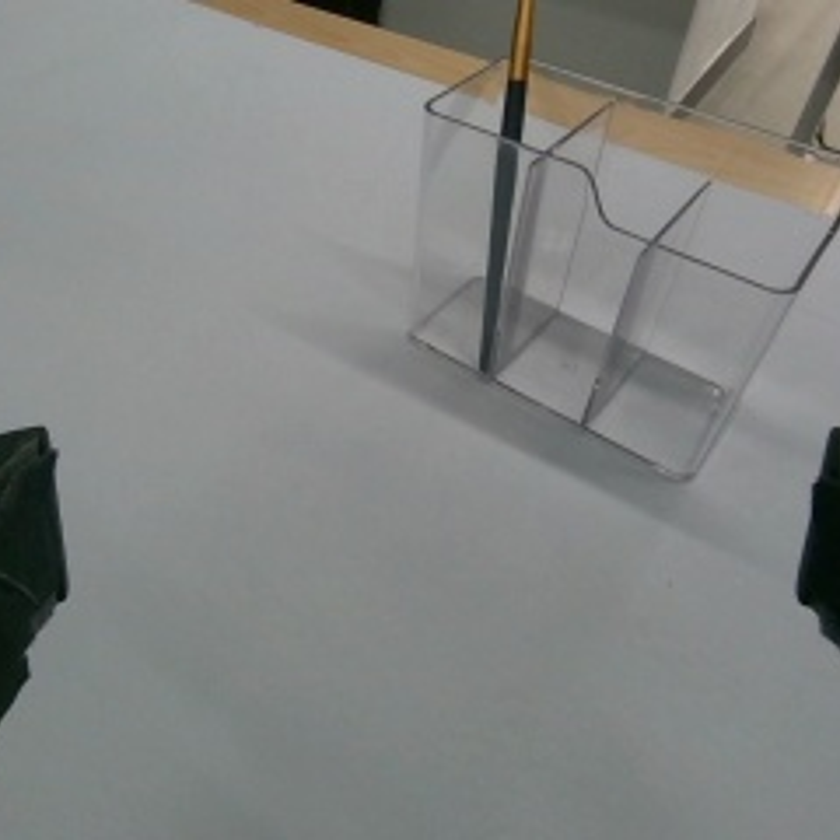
- Any idea how wide the organizer is?
A. 8.7cm
B. 12.5cm
- B
- Need depth of the organizer from the camera.
A. 165.6cm
B. 87.9cm
C. 46.6cm
D. 24.7cm
- D
